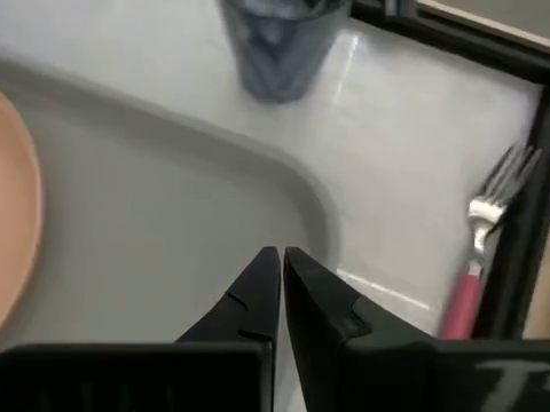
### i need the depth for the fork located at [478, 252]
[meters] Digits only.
0.268

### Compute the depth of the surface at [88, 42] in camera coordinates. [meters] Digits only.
0.307

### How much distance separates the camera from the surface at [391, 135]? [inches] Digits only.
11.4

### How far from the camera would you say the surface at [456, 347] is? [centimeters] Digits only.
3.7

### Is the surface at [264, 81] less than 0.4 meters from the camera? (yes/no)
yes

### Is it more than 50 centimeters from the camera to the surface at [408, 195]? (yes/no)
no

